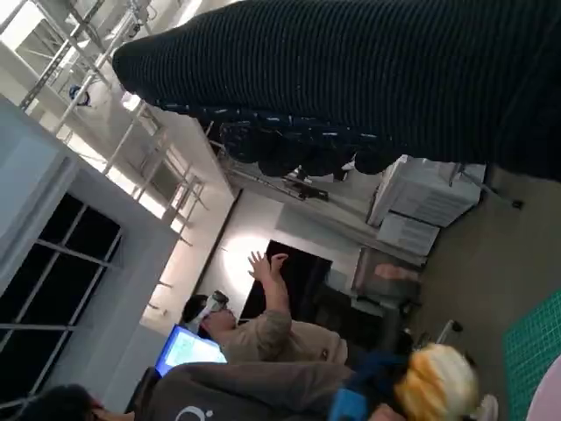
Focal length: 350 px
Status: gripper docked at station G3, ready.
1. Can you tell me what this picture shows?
It's a tilted view of an indoor workspace with a person in a headset raising a hand, a glowing screen, metal framework overhead and a dark ribbed object close to the camera.
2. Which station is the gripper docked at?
Station G3.
3. What's the depth to the point located at 368,78? Tell me briefly.
3.0 inches or so.
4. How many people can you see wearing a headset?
I can see one person wearing a headset.
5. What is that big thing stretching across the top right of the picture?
It's a black, ribbed object, probably part of the gripper that holds the camera.
